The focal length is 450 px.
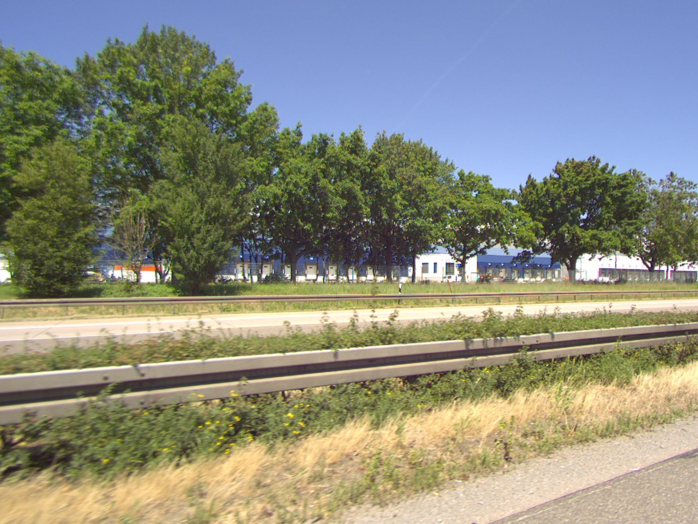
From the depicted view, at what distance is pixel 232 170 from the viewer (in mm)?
25593

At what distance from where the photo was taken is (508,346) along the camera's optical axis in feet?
16.1

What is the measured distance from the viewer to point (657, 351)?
605 centimetres

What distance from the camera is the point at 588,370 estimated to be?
17.5ft

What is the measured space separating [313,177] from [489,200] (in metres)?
19.2

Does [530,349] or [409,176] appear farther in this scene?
[409,176]

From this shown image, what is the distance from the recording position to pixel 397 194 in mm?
40159

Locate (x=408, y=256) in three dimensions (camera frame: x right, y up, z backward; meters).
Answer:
(7.57, 0.71, -55.94)

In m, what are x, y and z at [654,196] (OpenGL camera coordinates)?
(44.48, 9.24, -62.18)

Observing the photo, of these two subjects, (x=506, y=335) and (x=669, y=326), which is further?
(x=669, y=326)

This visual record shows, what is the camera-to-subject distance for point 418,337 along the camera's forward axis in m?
4.32

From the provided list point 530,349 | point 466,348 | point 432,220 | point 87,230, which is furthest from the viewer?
point 432,220

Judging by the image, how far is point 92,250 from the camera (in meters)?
23.3

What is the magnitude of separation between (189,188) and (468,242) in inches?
1270

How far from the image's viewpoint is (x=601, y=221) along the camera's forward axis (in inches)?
2192

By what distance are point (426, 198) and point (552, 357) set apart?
36529mm

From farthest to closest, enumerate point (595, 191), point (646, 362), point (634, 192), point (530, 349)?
point (634, 192) > point (595, 191) > point (646, 362) > point (530, 349)

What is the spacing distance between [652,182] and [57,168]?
79938 mm

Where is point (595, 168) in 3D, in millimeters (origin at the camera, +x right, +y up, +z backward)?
(30565, 11123, -53521)

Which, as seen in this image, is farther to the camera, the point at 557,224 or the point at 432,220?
the point at 557,224

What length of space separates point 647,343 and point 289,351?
5.37 m

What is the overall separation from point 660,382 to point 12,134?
33.1 meters

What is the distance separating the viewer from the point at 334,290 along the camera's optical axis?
91.9 ft
